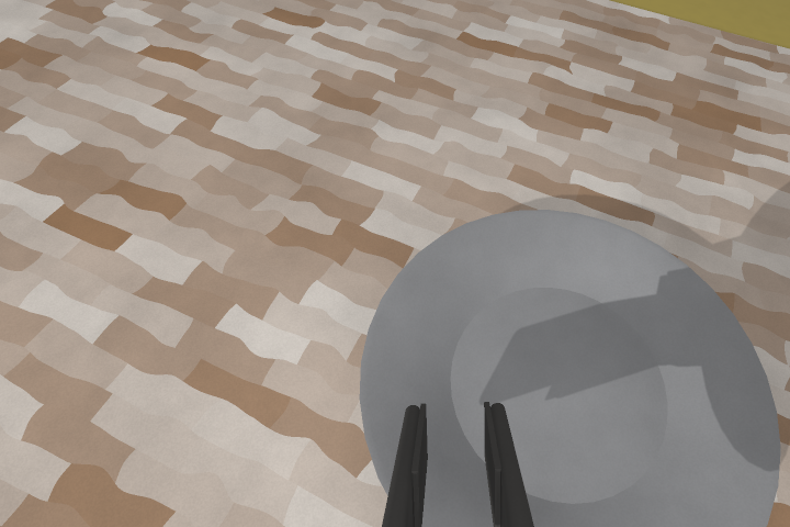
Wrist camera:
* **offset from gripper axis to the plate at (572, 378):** right by 5.2 cm, up by 0.2 cm
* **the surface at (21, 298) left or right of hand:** left
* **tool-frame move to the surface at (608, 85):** right by 11.2 cm, up by 15.9 cm, forward by 19.1 cm
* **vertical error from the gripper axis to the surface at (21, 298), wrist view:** up by 3.5 cm
